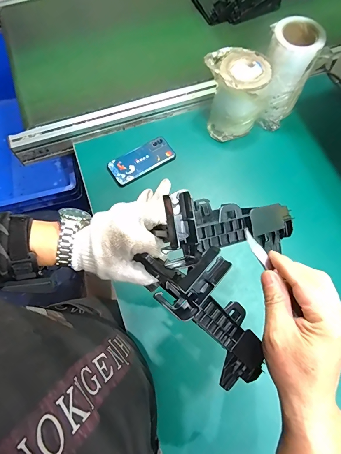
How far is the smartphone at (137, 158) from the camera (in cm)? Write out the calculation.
Edge pixels: (112, 176), (170, 145)
Real span across the line of sight ≈ 16.4 cm
Span in the image = √((170 − 112)² + (176 − 145)²) = 66 px
Focal length ≈ 290 px
Distance = focal length × real span / span in the image = 290 × 16.4 / 66 = 72.1 cm
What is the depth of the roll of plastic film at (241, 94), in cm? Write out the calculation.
Edge pixels: (236, 47), (236, 138)
Real span across the line of sight ≈ 22.7 cm
Span in the image = 138 − 47 = 91 px
Distance = focal length × real span / span in the image = 290 × 22.7 / 91 = 72.3 cm
